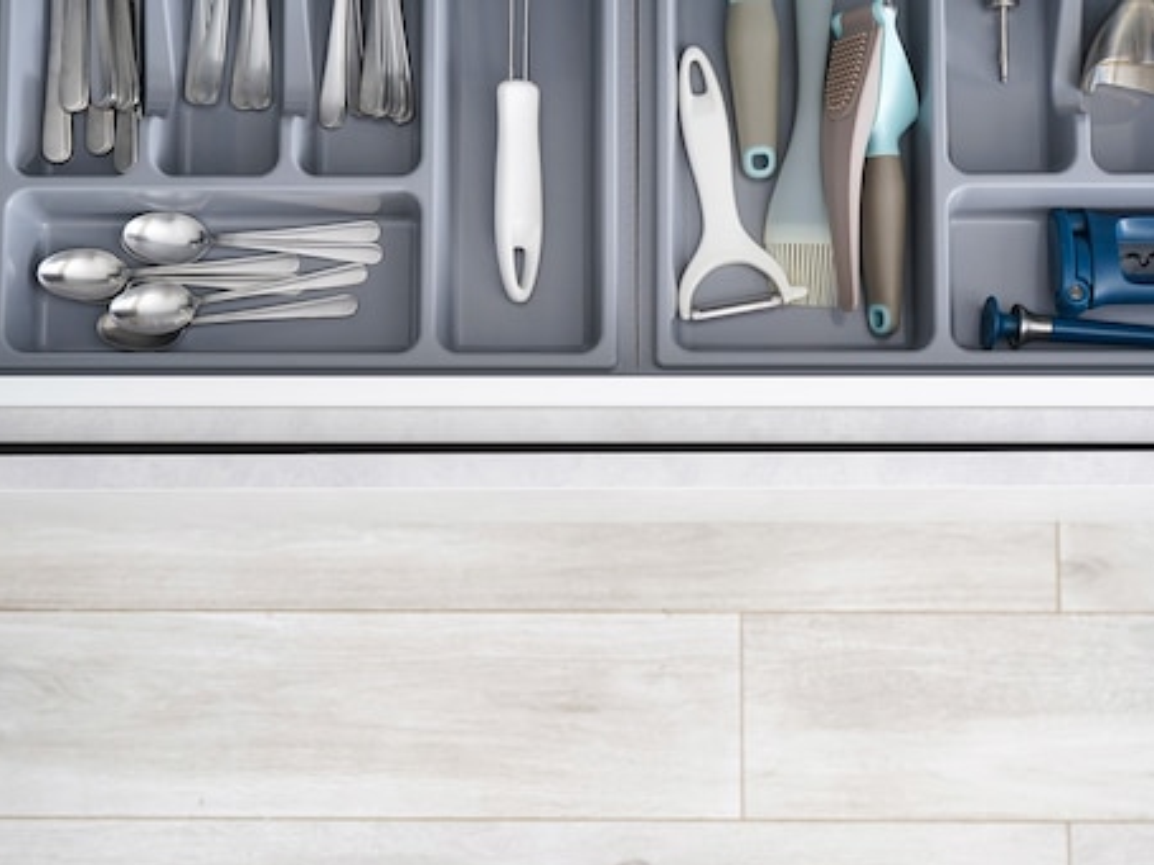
### Tell me the width of the utensil handle seen at 518,188 in the real world. I need it in inches. Number only.
1.0

### Longest visible extent of the vegetable peeler seen at 719,199, in inches? Number only.
5.6

### What size is the spoon seen at 117,275 along its longest edge, in inches? Number only.
5.4

### What is the real-world size of the utensil handle seen at 518,188 at its longest, in inches? Number only.
4.5

